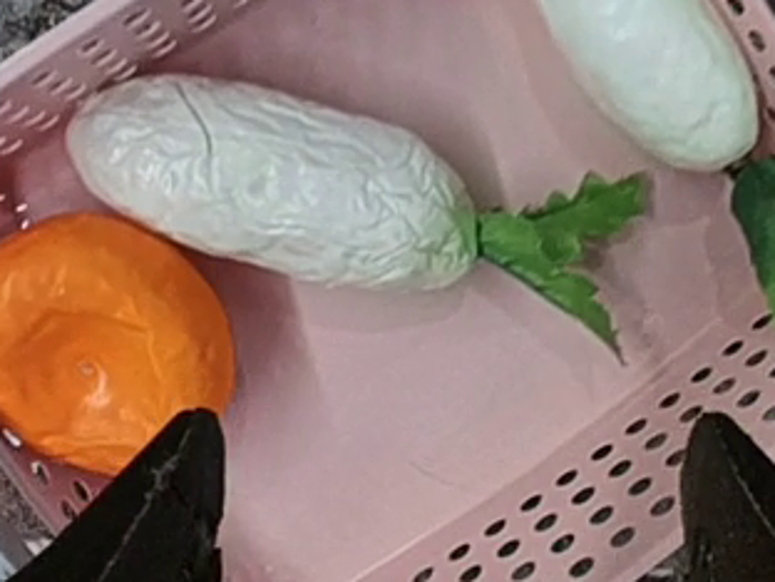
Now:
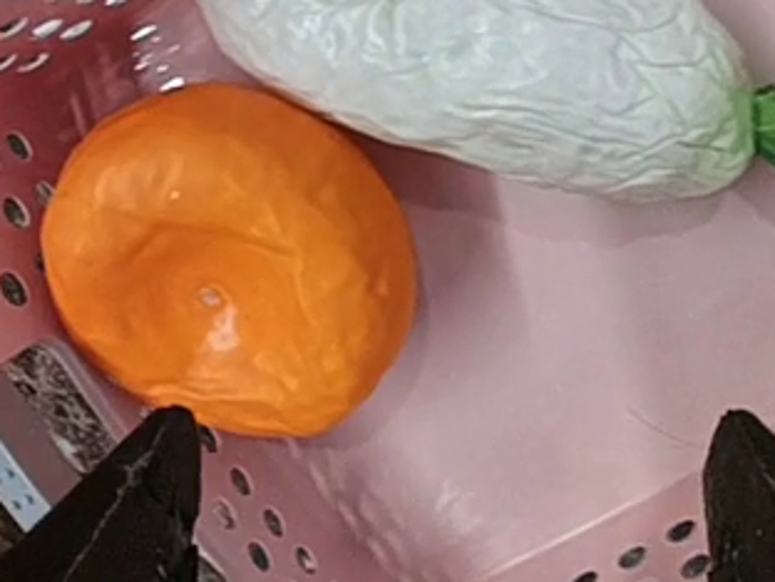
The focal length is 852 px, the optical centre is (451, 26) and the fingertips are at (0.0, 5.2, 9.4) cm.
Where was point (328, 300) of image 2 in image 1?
[172, 362]
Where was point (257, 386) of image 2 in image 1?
[123, 433]
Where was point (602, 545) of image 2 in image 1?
[399, 570]
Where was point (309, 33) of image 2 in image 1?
[152, 176]
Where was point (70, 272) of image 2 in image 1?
out of view
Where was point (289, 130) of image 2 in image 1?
[139, 245]
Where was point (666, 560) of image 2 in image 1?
[449, 574]
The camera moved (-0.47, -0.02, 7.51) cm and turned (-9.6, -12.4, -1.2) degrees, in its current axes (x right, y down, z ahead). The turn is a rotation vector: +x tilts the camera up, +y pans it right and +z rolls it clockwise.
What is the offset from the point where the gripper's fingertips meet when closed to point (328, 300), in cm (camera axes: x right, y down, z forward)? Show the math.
Match in image 1: (172, 362)
Lens distortion: too large to triangulate
Depth by eye: about 15.7 cm
Right of the camera: about -2.4 cm
Down from the camera: about 5.3 cm
Offset = (right, down, depth) - fingertips = (-2.4, 5.3, 15.7) - (0.0, 5.2, 9.4) = (-2.4, 0.1, 6.3) cm
Is that point where the fingertips would close? no
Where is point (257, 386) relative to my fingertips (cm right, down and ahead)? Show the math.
Match in image 1: (123, 433)
Lens distortion: too large to triangulate
Depth by eye: about 16.1 cm
Right of the camera: about -4.0 cm
Down from the camera: about 7.4 cm
Offset = (right, down, depth) - fingertips = (-4.0, 7.4, 16.1) - (0.0, 5.2, 9.4) = (-4.0, 2.2, 6.7) cm
Is that point where the fingertips would close? no
